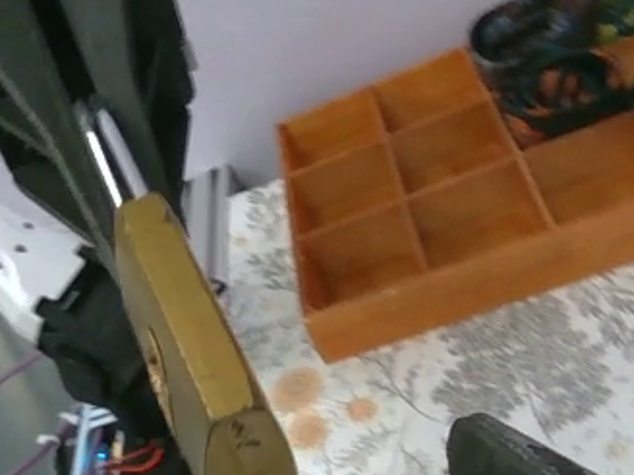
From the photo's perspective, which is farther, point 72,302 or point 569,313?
point 569,313

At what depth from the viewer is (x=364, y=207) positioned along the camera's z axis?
68.7 centimetres

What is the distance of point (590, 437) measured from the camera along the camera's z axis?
0.487 m

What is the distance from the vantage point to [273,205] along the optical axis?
763 millimetres

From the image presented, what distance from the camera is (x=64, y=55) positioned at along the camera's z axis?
19.5 centimetres

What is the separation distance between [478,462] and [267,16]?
65.8 cm

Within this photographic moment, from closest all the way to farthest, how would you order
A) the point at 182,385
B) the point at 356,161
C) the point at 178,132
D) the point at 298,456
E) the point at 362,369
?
the point at 182,385 → the point at 178,132 → the point at 298,456 → the point at 362,369 → the point at 356,161

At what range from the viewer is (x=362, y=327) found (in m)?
0.578

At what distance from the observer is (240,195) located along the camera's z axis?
0.795 m

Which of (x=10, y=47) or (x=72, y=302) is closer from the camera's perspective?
(x=10, y=47)

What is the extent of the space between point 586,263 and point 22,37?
45.0 cm

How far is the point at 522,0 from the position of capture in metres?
0.716

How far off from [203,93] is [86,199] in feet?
2.017

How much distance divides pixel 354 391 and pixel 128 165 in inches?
16.08

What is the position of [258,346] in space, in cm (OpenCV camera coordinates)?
(-4.6, 8.4, 63.8)

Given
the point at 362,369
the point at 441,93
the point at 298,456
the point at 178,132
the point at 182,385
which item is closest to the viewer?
the point at 182,385

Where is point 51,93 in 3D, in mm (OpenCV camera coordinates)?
(-61, -33, 190)

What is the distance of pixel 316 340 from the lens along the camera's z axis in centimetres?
58.2

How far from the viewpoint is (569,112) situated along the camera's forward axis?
60.2 centimetres

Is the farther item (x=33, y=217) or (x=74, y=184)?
(x=33, y=217)

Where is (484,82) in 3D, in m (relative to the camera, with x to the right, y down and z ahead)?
(0.128, -0.120, 0.692)

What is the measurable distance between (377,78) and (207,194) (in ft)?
0.627
